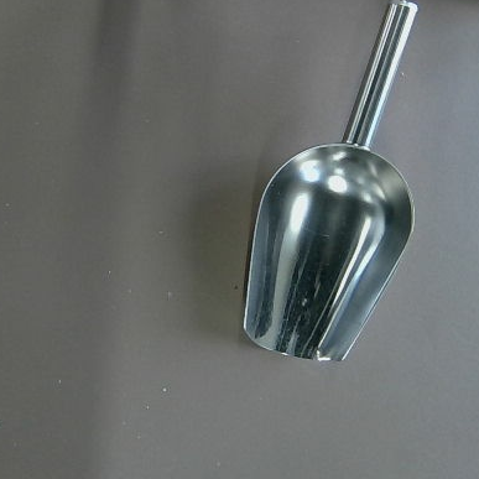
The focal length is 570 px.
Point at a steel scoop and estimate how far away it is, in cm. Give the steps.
Pixel: (333, 222)
Endpoints: (297, 156), (412, 211)
Size in pixels = sqrt((412 - 297)^2 + (211 - 156)^2) = 127 px
Actual size ≈ 8.0 cm
Depth = focal length * actual size / size in pixels = 570 * 8.0 / 127 = 35.9 cm
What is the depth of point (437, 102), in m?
0.406
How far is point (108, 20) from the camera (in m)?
0.400
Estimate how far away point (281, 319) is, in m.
0.380
